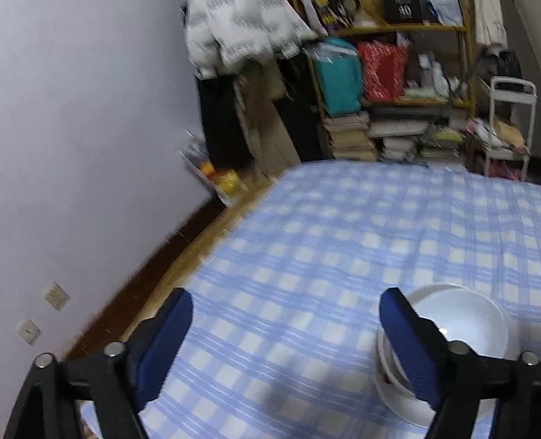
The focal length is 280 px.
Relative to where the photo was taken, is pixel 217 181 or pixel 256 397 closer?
pixel 256 397

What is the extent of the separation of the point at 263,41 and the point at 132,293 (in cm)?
114.3

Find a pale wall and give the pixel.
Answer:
[44,127]

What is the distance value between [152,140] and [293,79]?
72.0 centimetres

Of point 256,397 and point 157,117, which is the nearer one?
point 256,397

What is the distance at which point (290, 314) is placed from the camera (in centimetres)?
38.0

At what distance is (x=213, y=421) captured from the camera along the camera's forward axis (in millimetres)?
270

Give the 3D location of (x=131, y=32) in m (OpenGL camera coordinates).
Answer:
(-0.636, 0.826, -0.912)

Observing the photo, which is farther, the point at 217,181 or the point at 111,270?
the point at 217,181

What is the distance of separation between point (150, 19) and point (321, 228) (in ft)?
4.108

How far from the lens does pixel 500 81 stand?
59.2 cm

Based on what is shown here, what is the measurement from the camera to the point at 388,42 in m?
0.864

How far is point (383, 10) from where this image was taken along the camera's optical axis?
0.797m

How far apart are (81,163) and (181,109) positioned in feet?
1.795

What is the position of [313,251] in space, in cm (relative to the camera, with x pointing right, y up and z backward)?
(7.1, -5.3, -46.0)

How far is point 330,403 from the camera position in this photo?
0.862 feet

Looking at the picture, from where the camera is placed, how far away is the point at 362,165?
0.648 m

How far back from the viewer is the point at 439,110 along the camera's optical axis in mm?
922
